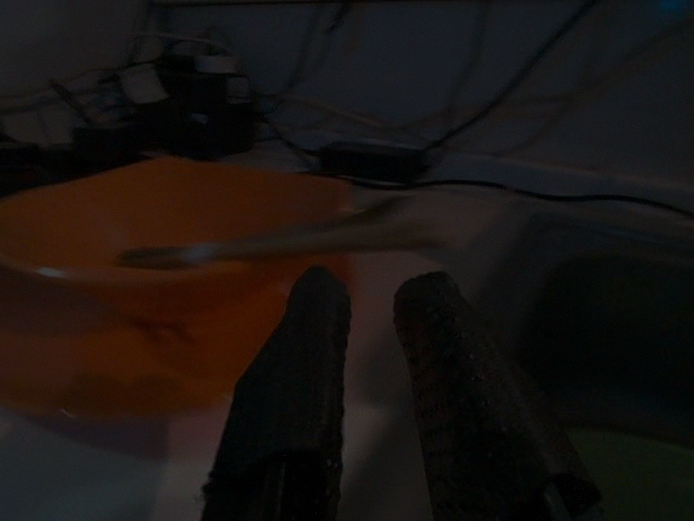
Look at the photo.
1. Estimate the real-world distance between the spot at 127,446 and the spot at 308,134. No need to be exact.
My estimate is 488 millimetres.
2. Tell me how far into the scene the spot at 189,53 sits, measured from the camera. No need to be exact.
The spot at 189,53 sits about 631 millimetres away.
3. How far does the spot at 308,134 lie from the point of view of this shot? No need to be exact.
Its depth is about 597 millimetres.
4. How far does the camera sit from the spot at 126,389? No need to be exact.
It's 200 millimetres away.
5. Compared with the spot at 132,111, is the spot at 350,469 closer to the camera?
Yes
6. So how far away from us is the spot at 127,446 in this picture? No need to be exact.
Roughly 176 millimetres from the viewpoint.
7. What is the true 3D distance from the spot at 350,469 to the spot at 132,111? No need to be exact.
The distance is about 568 millimetres.
